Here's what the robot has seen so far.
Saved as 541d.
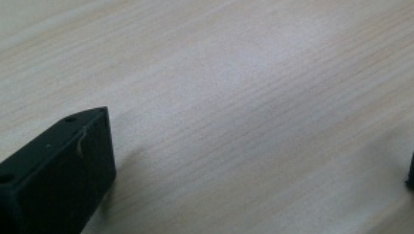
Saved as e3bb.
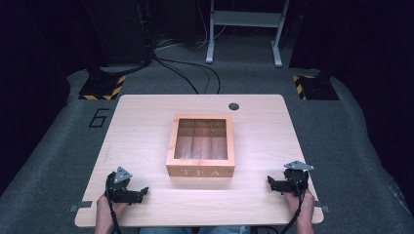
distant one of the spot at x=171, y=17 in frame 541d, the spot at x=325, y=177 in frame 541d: The spot at x=171, y=17 in frame 541d
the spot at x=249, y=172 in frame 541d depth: 0.099 m
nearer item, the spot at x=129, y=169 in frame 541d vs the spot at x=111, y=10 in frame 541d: The spot at x=129, y=169 in frame 541d
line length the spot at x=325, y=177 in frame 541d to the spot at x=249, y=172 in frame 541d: 0.024 m
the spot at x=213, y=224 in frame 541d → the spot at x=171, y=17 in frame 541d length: 0.082 m
